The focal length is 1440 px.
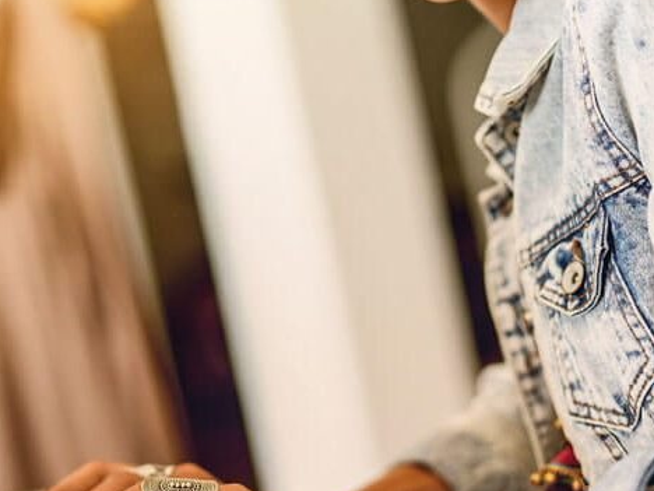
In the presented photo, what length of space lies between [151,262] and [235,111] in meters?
0.36

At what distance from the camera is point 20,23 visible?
7.31ft

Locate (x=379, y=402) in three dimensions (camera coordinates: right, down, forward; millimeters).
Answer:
(70, 210, 1951)

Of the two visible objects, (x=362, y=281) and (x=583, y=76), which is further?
(x=362, y=281)

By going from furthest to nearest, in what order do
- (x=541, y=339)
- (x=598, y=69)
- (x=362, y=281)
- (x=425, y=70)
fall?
(x=425, y=70), (x=362, y=281), (x=541, y=339), (x=598, y=69)

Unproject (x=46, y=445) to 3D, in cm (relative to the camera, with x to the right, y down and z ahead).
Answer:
(-44, 31, 225)

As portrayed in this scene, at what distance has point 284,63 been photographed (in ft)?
6.48

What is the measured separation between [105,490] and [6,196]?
4.67 feet

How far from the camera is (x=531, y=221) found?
86 cm

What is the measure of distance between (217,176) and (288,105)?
253mm

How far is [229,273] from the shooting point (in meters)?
2.23

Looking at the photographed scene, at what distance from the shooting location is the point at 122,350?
2252 mm

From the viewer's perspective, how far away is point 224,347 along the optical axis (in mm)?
2319

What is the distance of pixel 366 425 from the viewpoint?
1.96 metres

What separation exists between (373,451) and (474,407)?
0.86m

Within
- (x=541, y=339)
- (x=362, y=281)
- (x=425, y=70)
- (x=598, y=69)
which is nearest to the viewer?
(x=598, y=69)

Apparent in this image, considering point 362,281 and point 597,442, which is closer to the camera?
point 597,442

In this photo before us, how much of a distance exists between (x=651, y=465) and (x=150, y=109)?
172cm

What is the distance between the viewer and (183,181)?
2.31 m

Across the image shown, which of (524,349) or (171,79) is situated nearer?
(524,349)

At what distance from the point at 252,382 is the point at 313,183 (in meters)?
0.40

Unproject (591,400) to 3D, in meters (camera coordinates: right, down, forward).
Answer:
(0.15, 0.09, 0.84)

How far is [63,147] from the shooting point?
2259 mm
